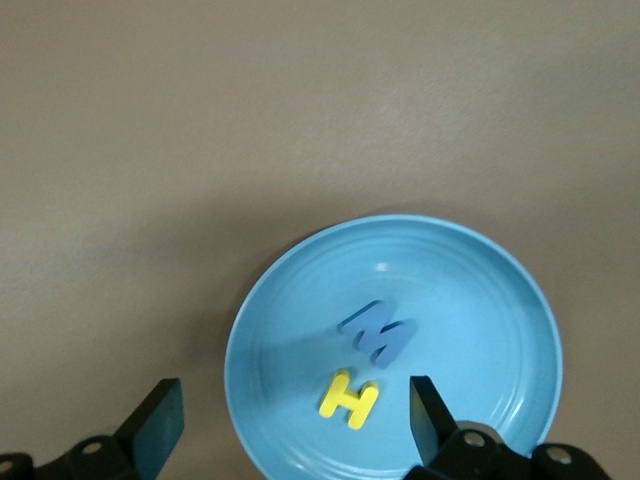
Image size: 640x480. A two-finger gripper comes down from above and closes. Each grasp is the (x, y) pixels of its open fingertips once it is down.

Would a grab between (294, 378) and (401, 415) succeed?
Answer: Yes

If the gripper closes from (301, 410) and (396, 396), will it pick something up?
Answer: Yes

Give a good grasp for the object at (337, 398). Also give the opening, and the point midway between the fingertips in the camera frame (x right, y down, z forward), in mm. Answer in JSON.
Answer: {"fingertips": [[311, 381], [385, 412]], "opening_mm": 52, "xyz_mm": [17, 100, 247]}

